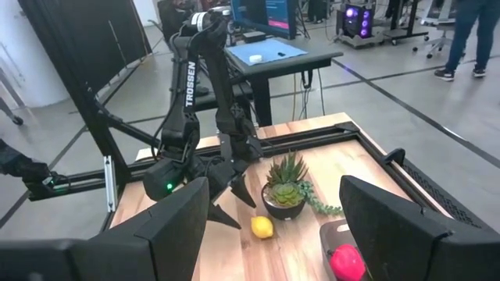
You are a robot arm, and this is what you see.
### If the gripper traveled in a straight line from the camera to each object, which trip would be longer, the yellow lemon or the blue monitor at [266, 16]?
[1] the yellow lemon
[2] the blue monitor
[2]

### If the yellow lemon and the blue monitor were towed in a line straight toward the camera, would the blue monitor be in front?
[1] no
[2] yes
[1]

